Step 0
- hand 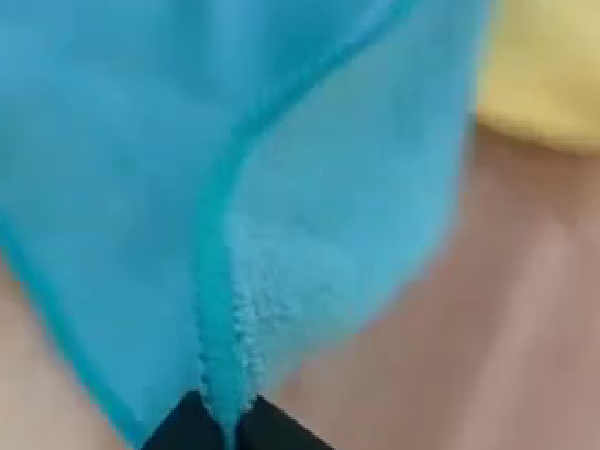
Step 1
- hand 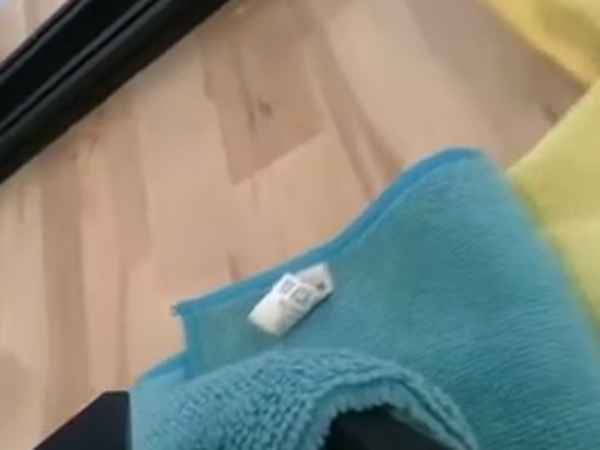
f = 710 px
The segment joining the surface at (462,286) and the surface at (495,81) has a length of 83 mm.
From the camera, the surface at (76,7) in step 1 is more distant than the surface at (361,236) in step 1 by 165 mm.
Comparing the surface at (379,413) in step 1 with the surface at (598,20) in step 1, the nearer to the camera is the surface at (379,413) in step 1.
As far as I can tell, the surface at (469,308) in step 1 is 197 mm from the camera.
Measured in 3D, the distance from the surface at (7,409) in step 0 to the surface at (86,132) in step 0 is 82 mm.
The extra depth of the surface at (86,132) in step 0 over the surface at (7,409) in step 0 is 28 mm.
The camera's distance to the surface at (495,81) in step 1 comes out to 251 mm.
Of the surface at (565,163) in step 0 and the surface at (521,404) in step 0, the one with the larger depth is the surface at (565,163) in step 0.
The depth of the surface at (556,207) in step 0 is 270 mm.
